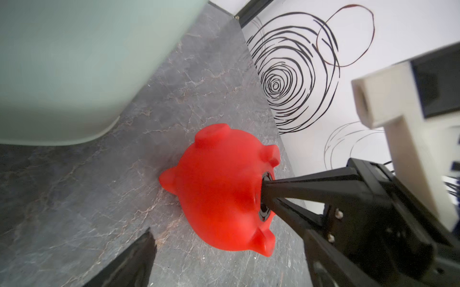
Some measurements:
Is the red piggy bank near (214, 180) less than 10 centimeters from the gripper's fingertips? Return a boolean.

true

